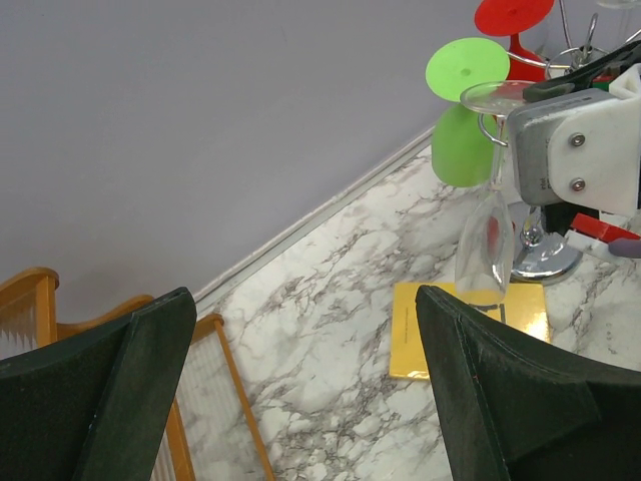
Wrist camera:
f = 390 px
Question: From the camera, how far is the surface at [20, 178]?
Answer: about 0.462 m

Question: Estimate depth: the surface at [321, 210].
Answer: about 0.770 m

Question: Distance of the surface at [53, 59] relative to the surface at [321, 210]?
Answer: about 0.474 m

